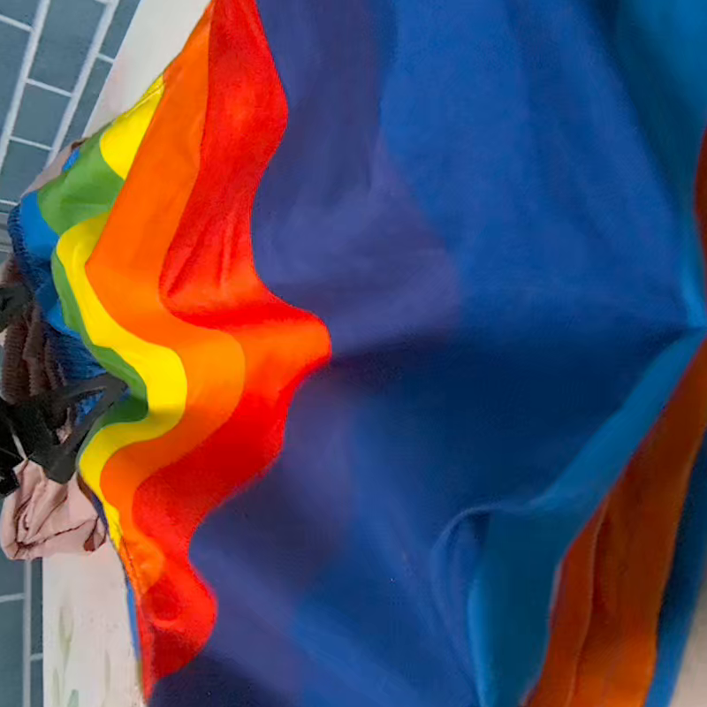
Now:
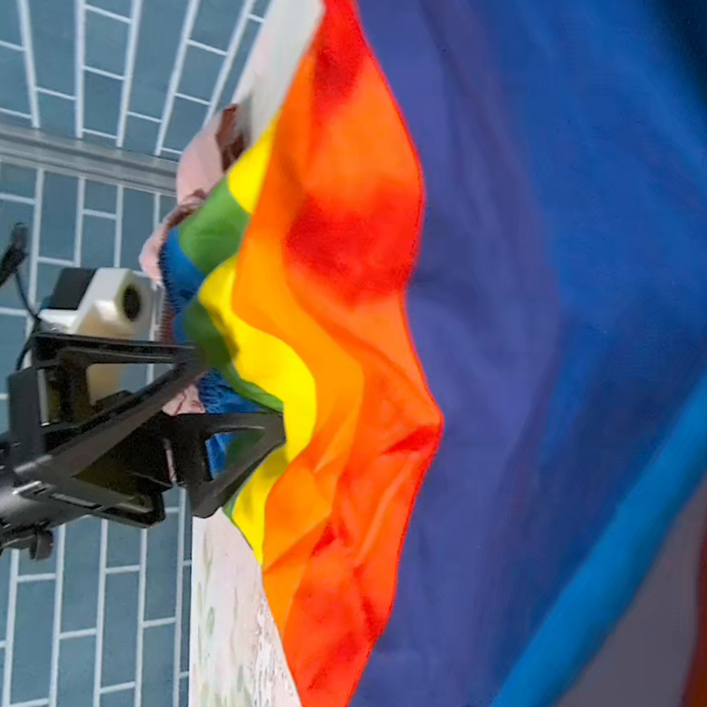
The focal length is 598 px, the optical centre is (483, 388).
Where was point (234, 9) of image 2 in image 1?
[81, 48]
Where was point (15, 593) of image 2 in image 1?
out of view
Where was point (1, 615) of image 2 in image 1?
out of view
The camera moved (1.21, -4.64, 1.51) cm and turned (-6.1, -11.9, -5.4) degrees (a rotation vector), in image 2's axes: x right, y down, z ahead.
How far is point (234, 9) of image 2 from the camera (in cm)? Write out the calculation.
Match in image 1: (81, 48)
Lens distortion: small, but non-square pixels can throw off triangulation
Depth by eye ≈ 53.8 cm
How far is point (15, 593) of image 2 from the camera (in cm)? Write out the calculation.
Match in image 1: out of view, so can't triangulate
Depth by eye ≈ 65.5 cm
